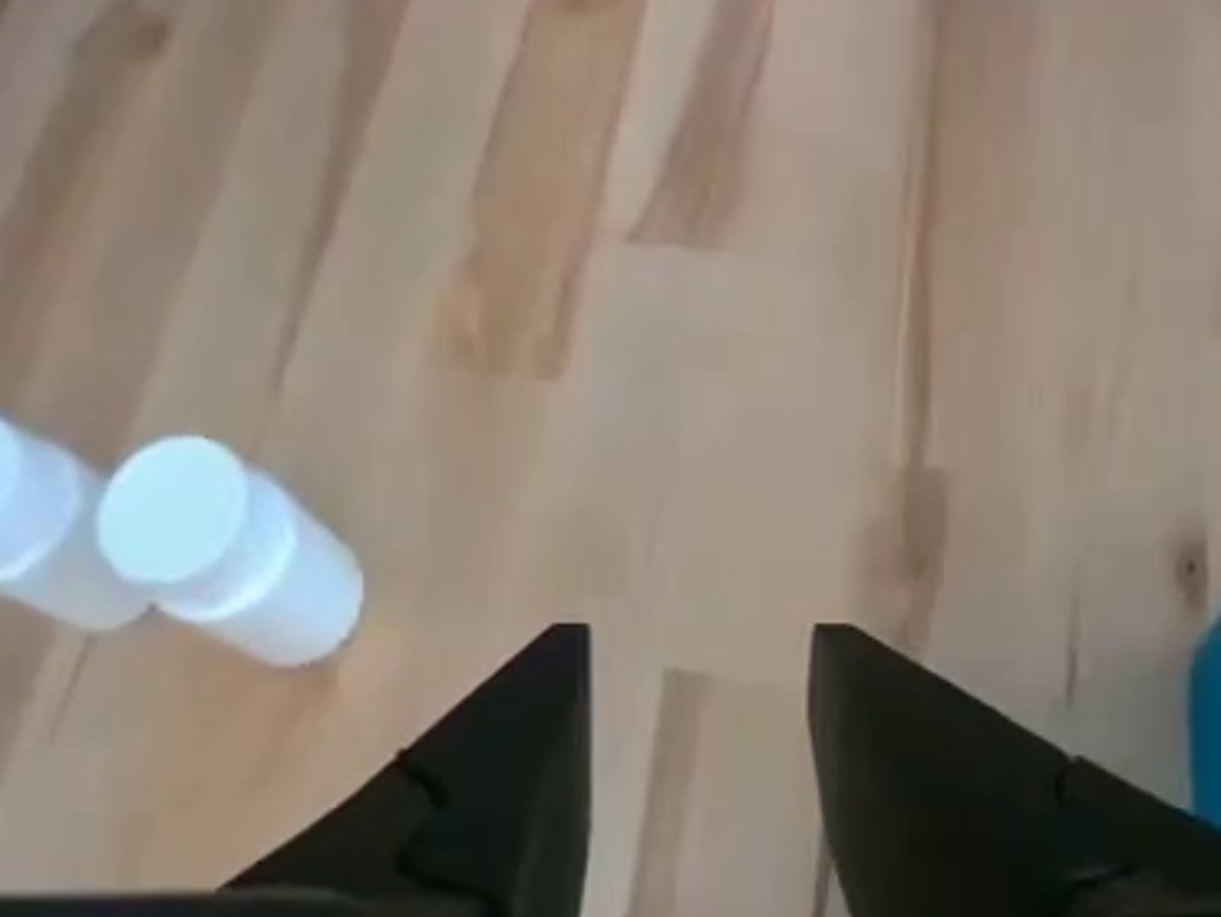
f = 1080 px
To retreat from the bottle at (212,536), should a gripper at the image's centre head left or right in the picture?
right
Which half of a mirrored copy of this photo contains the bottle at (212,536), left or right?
right
